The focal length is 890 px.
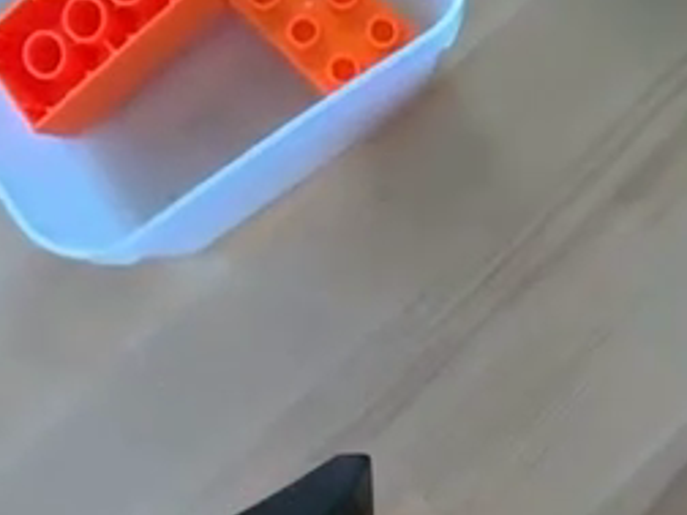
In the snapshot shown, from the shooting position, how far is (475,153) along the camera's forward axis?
0.929 feet

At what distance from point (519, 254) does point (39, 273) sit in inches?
5.85

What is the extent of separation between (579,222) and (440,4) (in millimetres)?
79

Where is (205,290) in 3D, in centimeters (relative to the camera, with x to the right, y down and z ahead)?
(-4.1, 1.1, 28.7)

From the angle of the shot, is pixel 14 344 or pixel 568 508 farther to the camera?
pixel 14 344

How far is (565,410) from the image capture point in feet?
0.879

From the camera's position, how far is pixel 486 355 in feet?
0.897

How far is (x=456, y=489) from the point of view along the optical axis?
0.269 meters

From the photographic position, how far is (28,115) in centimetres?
27.7

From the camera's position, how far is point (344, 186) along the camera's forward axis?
28.7cm

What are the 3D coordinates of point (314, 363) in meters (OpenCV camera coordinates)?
(-0.008, 0.033, 0.279)

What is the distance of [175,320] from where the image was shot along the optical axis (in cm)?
28.7

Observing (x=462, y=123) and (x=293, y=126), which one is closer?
(x=293, y=126)

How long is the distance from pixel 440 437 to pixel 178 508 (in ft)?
0.272

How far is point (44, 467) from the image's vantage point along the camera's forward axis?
285 millimetres

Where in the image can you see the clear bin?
[121,232]

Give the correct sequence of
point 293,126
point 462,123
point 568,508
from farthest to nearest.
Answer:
point 462,123 → point 568,508 → point 293,126
